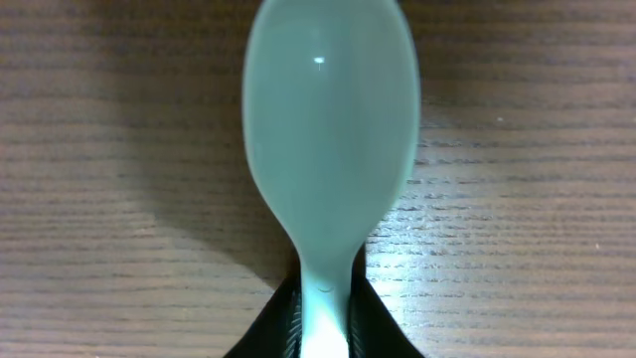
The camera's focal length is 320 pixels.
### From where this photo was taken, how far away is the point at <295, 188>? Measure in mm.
75

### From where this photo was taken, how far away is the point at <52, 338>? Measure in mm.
109

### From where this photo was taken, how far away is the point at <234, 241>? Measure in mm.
86

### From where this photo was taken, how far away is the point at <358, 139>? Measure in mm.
70

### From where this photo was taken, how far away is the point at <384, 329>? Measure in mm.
64

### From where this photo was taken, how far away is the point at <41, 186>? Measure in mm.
77

